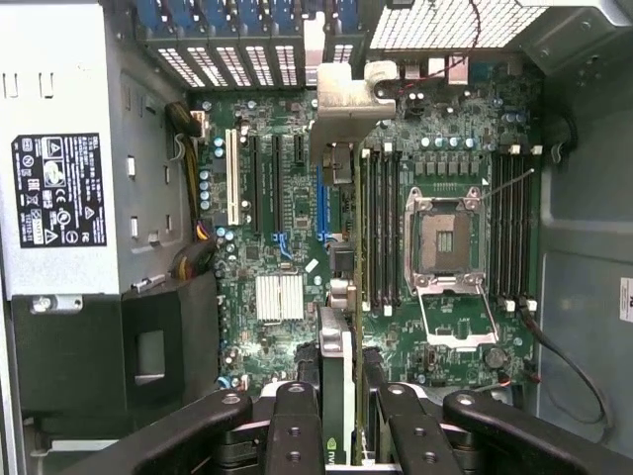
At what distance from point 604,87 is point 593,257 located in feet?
0.422

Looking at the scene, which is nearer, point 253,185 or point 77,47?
point 77,47

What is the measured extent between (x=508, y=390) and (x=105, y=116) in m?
0.428

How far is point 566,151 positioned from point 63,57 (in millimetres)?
379

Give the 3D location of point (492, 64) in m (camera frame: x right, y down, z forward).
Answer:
(0.159, -0.160, 0.348)

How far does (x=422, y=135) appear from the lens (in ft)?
1.188

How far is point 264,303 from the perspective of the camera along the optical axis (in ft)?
1.204

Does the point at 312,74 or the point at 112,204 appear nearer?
the point at 112,204

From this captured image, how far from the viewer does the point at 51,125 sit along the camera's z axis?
21.8 cm

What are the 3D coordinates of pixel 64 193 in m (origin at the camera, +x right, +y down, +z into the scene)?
(-0.143, -0.028, 0.221)

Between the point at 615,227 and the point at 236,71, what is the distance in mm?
310

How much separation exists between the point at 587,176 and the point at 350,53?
213 mm

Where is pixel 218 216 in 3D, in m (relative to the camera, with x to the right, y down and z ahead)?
(-0.091, -0.024, 0.363)

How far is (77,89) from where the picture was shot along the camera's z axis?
217 mm

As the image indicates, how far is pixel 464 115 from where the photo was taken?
1.185 ft

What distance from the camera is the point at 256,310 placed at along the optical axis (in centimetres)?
37.2

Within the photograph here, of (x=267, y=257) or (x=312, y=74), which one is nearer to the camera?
(x=312, y=74)

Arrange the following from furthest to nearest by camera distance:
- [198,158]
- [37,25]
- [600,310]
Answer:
1. [198,158]
2. [600,310]
3. [37,25]

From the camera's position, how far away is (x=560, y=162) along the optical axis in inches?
13.55

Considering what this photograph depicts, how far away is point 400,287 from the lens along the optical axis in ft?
1.219

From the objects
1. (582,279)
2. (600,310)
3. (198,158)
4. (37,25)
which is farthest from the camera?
(198,158)

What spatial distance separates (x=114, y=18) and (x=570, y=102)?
1.147ft

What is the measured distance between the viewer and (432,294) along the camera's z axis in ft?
1.197
